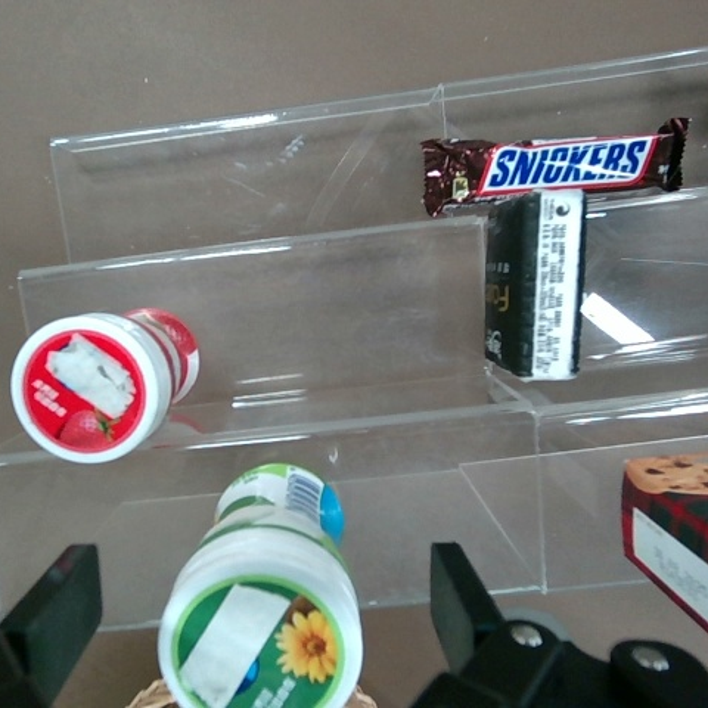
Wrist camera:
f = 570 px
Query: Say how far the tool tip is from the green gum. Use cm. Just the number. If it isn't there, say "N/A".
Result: 1.7
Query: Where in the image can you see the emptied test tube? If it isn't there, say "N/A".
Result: N/A
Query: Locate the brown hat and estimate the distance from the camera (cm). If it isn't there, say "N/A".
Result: N/A
